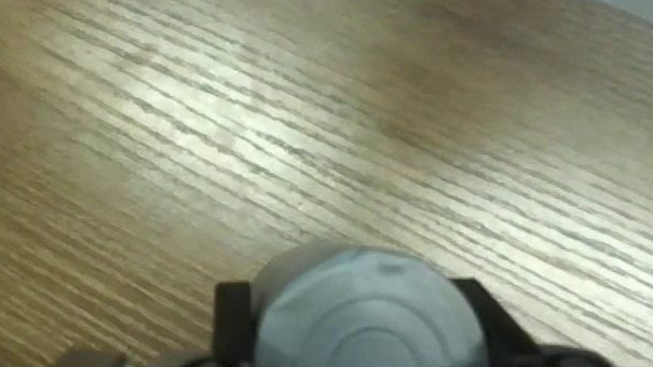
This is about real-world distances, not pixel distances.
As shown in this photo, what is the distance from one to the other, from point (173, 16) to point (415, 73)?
0.269 feet

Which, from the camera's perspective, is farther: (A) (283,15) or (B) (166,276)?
(A) (283,15)

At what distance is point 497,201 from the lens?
25.8 centimetres

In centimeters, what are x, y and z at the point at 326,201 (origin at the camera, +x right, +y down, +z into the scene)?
(0.0, 0.6, 25.4)

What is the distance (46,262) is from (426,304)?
0.143 metres

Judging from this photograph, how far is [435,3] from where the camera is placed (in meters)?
0.274

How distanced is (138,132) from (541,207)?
0.425ft

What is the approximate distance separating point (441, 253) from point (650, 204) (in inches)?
2.60

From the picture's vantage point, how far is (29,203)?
24.6cm

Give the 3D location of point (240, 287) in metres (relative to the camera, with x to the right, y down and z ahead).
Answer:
(-0.018, 0.021, 0.159)

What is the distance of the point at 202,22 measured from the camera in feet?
0.873

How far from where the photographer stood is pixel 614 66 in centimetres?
27.3

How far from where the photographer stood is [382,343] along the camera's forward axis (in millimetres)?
145

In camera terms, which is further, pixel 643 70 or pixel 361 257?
pixel 643 70

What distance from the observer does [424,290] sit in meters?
0.148

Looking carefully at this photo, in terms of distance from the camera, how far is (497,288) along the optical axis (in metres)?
0.251

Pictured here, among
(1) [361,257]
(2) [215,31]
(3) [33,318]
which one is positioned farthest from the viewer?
(2) [215,31]

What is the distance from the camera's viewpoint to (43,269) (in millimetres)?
242

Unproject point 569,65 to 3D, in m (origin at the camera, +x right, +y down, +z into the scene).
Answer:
(0.077, -0.037, 0.272)

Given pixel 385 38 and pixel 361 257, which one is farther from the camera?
pixel 385 38

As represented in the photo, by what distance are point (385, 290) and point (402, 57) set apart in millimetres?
136

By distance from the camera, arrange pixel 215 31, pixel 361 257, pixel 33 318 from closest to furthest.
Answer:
pixel 361 257
pixel 33 318
pixel 215 31

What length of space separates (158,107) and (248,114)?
30 mm
